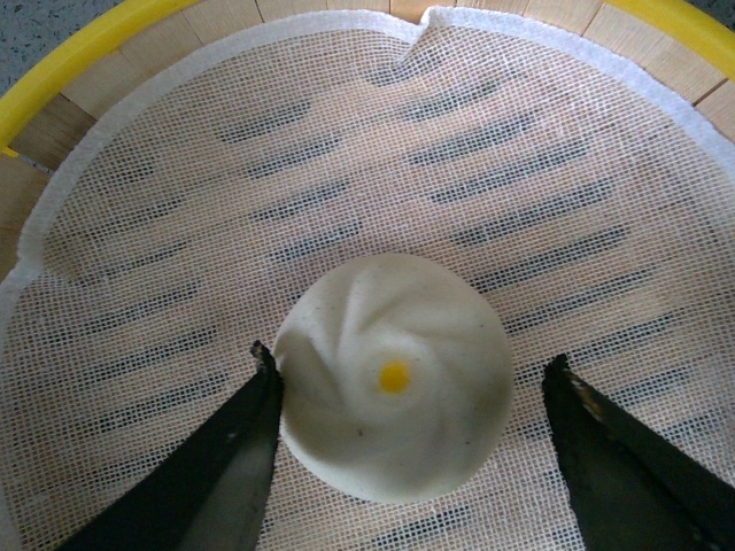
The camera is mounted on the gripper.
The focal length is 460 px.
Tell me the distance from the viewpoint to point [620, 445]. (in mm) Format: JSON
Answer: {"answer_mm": 73}
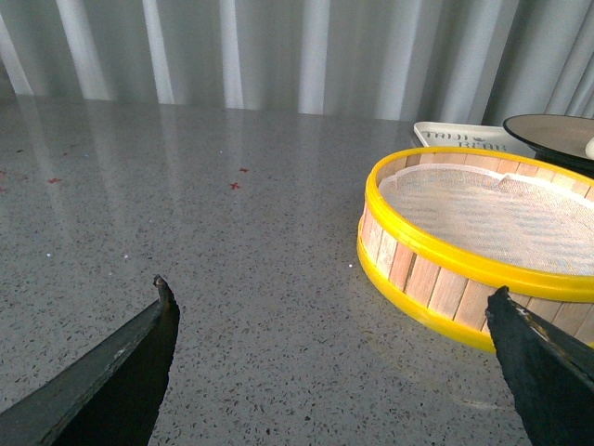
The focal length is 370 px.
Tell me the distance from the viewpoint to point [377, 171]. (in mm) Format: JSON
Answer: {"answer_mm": 329}
